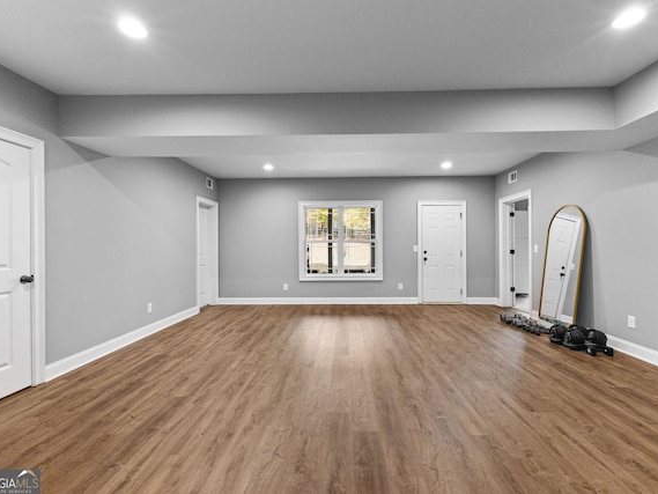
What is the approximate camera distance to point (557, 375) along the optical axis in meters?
2.84

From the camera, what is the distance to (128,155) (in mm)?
3711

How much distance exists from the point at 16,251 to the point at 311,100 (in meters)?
2.85

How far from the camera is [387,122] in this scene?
3.06 metres

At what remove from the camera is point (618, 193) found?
350 centimetres

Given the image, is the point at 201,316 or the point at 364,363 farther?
the point at 201,316

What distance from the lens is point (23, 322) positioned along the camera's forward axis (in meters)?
2.72

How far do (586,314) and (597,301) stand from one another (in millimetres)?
243

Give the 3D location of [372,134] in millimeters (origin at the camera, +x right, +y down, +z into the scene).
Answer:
(434, -1096, 3088)

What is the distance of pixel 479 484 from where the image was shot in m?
1.57

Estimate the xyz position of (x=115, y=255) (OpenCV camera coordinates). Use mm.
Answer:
(-2495, 95, 3769)

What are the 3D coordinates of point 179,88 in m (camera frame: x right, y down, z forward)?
(-1.39, -1.48, 2.99)

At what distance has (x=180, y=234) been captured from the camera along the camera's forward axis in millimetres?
5143

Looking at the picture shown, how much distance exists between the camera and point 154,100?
313 cm

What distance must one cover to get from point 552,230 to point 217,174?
5705 mm

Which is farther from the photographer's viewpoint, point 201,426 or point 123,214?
point 123,214

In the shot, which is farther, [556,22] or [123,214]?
[123,214]

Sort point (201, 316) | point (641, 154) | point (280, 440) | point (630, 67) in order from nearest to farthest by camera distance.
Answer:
1. point (280, 440)
2. point (630, 67)
3. point (641, 154)
4. point (201, 316)

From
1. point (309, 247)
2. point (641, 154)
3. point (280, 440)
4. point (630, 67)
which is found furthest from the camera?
point (309, 247)

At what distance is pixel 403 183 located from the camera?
646 centimetres

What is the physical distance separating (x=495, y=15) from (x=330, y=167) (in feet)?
12.1

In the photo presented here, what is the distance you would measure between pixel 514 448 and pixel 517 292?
6523mm

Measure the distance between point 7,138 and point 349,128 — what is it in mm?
2822
